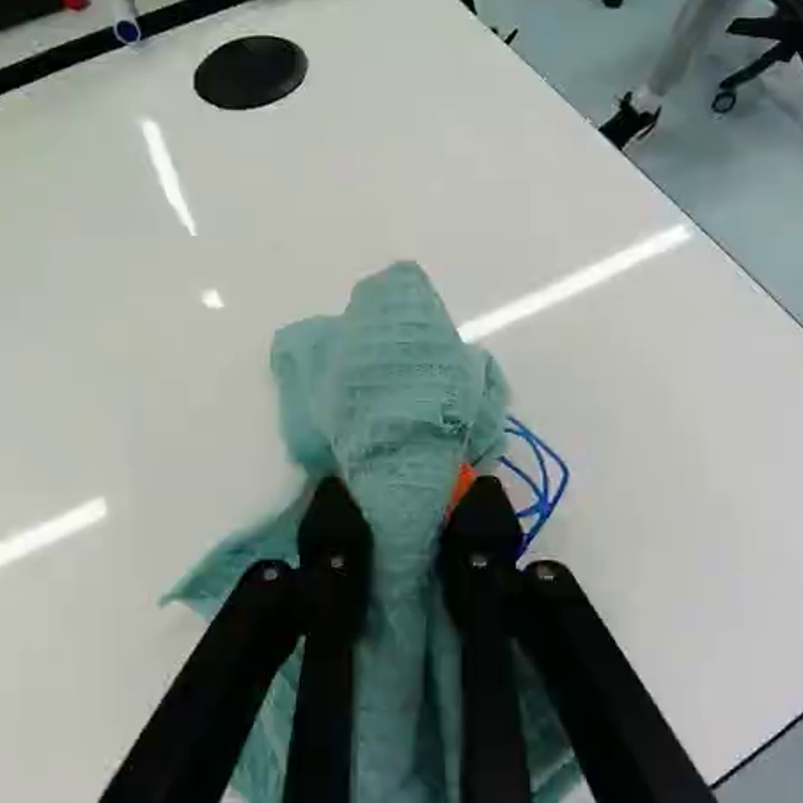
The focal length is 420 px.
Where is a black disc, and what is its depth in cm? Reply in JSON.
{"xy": [252, 71], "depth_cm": 33.1}
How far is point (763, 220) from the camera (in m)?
1.273
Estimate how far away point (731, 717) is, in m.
0.169
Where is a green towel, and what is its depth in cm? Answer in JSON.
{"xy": [385, 396], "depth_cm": 14.6}
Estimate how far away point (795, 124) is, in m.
1.416
